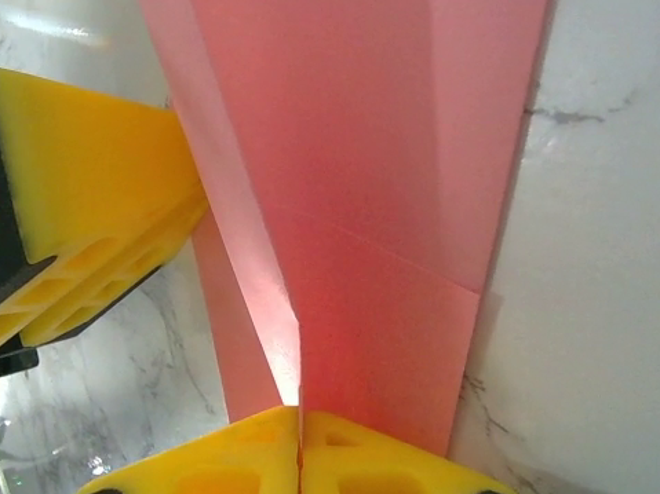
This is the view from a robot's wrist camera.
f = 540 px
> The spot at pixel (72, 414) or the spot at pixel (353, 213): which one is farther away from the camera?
spot at pixel (72, 414)
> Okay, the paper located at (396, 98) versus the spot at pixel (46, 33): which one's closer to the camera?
paper located at (396, 98)
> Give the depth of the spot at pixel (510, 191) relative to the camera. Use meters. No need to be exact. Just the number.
0.07
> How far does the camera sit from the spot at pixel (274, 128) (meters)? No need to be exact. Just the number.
0.11
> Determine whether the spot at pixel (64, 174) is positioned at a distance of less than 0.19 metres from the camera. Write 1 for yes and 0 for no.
1
